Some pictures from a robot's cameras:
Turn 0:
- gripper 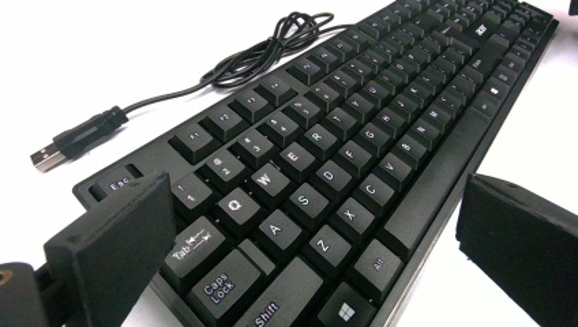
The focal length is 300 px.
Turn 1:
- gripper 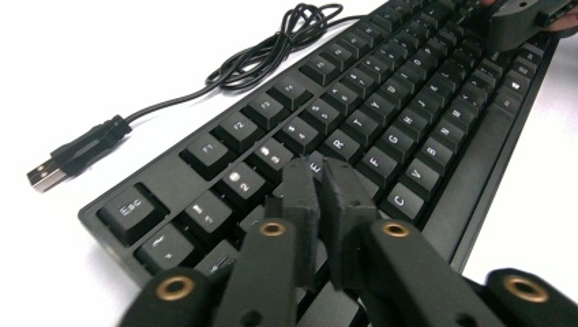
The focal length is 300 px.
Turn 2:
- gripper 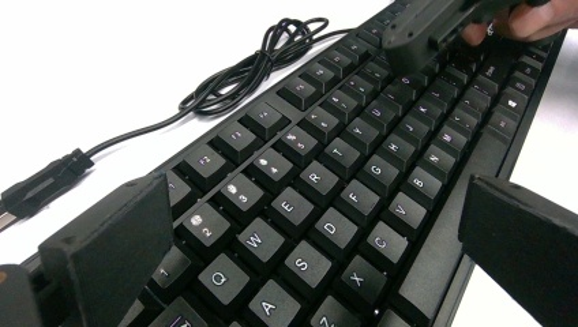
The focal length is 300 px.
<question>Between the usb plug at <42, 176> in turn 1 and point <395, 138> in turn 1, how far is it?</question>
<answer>6.4 inches.</answer>
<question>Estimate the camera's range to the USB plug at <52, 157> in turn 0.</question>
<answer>5.5 inches.</answer>
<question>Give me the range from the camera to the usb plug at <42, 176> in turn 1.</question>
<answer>5.0 inches.</answer>
